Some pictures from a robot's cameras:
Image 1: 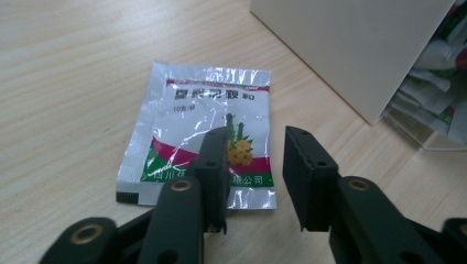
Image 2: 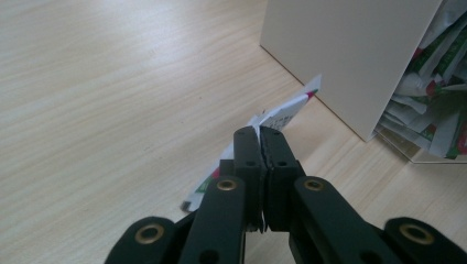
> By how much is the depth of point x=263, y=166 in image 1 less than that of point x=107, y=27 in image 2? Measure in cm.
10
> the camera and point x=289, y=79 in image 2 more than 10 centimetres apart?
yes
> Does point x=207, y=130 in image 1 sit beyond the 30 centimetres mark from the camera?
no
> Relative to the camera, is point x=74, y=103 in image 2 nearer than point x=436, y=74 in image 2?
no
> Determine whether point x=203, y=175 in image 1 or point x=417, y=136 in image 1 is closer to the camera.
point x=203, y=175 in image 1
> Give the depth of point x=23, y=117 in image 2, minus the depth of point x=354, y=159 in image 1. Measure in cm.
2
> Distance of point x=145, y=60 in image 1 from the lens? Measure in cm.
15
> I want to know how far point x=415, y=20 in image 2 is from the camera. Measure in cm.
12
